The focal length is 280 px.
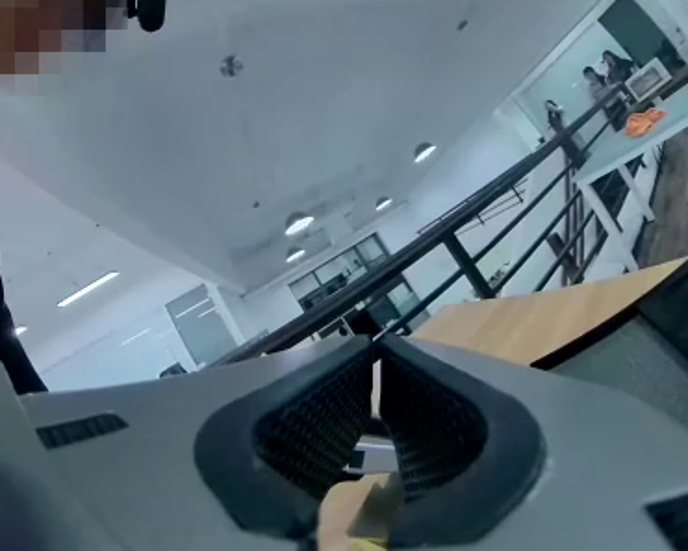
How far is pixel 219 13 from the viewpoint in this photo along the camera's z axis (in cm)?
169.2

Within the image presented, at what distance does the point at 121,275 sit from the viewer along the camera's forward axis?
4.797 meters

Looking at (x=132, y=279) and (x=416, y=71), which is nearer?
(x=416, y=71)

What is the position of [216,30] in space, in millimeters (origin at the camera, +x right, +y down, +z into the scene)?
(-1277, -2133, 1845)

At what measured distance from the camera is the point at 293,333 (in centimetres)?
103.9

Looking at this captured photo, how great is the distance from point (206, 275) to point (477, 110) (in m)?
5.927

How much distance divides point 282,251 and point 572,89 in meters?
7.209

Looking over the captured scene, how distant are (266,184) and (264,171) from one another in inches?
17.02

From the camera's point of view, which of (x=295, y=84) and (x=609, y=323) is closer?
(x=609, y=323)

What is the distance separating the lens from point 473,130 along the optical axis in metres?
5.151

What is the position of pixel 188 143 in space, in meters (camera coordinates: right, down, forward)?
(-2.039, -1.552, 3.103)

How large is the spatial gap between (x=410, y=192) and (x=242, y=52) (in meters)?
6.205

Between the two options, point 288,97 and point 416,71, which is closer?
point 288,97

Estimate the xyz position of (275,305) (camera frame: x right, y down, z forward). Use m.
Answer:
(-1.691, 0.761, 7.130)

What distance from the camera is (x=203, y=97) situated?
2541 millimetres

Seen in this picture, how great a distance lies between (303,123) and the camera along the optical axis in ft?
12.863

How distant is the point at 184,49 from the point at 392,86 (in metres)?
3.451

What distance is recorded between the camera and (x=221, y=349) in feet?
16.684

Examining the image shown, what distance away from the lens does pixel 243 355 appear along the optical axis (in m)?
1.017

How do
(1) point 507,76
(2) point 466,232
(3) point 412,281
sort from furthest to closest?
(3) point 412,281 > (2) point 466,232 > (1) point 507,76

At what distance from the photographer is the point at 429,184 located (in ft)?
22.926

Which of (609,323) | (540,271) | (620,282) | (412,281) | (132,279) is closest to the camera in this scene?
(609,323)

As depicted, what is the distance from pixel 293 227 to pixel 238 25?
9.876ft
